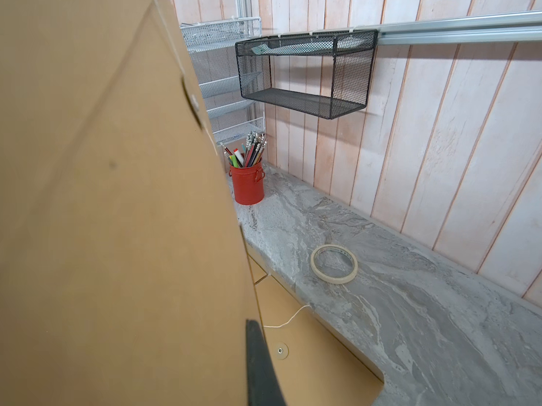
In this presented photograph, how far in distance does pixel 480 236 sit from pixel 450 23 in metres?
0.356

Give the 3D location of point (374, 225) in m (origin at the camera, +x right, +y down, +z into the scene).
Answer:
(0.243, 0.049, 0.616)

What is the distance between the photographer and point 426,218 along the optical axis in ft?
1.899

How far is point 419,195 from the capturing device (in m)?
0.577

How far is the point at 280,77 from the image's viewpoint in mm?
734

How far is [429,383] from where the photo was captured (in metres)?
0.361

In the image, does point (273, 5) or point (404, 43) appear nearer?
point (404, 43)

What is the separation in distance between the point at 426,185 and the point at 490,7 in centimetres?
28.8

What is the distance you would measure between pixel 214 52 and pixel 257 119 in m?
0.232

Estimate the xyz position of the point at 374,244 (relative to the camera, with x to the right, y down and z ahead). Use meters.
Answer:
(0.223, 0.084, 0.567)

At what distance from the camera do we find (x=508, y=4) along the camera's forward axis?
1.249 feet

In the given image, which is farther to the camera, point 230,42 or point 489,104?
point 230,42

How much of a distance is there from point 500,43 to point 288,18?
1.540 ft

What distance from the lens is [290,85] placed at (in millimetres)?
717

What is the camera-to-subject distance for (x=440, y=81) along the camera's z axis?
1.552 ft

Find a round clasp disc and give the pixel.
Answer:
(192,103)

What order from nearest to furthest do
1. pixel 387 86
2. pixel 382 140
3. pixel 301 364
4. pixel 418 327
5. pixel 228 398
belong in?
pixel 228 398
pixel 301 364
pixel 418 327
pixel 387 86
pixel 382 140

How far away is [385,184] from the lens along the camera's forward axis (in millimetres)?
625
